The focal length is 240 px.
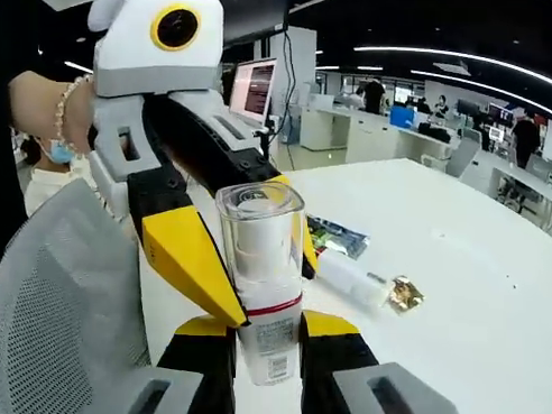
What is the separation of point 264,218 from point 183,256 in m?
0.031

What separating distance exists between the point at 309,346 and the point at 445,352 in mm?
287

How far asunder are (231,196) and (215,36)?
0.108 meters

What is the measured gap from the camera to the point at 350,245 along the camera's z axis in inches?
16.54

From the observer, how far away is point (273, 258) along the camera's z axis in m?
0.079

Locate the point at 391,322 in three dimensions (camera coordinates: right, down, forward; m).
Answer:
(0.158, 0.156, 0.268)

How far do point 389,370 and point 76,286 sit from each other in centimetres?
32.1

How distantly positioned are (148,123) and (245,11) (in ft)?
2.387

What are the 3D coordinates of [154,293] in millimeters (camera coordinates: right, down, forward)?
(-177, 127, 298)

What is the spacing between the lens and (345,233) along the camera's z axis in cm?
45.4

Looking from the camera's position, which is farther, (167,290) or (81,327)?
(167,290)

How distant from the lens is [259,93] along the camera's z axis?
28.71 inches

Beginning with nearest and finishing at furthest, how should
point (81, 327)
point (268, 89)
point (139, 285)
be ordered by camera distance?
point (81, 327) → point (139, 285) → point (268, 89)

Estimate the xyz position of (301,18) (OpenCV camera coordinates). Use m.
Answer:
(0.539, -3.742, 3.601)

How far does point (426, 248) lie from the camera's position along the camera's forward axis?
1.365ft

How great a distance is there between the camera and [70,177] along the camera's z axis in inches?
20.68

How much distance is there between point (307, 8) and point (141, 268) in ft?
15.280

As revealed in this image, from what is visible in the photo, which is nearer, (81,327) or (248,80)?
(81,327)

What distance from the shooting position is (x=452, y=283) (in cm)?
32.1

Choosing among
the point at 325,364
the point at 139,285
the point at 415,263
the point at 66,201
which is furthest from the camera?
the point at 415,263

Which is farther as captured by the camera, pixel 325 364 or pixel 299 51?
pixel 299 51

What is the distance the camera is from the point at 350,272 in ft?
1.012

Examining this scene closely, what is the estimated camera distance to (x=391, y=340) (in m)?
0.242
